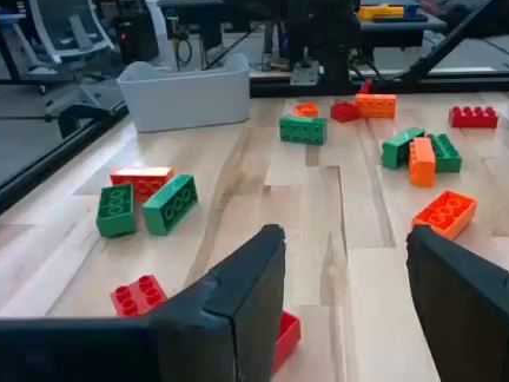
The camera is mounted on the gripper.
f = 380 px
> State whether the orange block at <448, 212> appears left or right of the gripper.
Right
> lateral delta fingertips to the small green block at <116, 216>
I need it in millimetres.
Left by 192 millimetres
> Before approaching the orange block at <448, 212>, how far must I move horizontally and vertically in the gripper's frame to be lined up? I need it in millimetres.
Right by 111 millimetres and down by 93 millimetres
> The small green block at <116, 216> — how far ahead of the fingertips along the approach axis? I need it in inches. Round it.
9 inches
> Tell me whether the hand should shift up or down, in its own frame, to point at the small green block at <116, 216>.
Down
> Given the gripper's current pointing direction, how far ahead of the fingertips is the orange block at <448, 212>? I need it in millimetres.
211 millimetres
